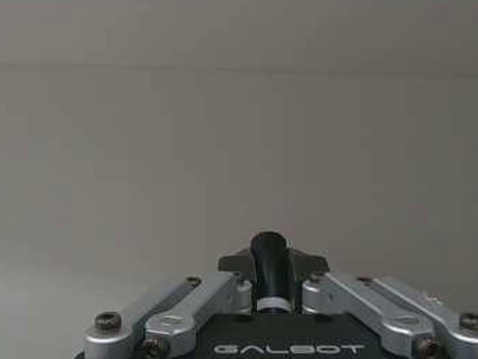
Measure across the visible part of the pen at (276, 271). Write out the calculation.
True size ≈ 1.4 cm
Edge pixels: (255, 274), (292, 269)
Size in pixels = √((292 − 255)² + (274 − 269)²) = 37 px
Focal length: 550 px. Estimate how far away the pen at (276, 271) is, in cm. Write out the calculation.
Depth = focal length × true size ÷ size in pixels = 550 × 1.4 ÷ 37 = 20.8 cm
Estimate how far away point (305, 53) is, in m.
0.334
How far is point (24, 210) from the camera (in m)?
0.486
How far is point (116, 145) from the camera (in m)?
0.458
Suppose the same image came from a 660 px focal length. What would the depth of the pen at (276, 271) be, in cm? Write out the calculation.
Depth = focal length × true size ÷ size in pixels = 660 × 1.4 ÷ 37 = 25.0 cm
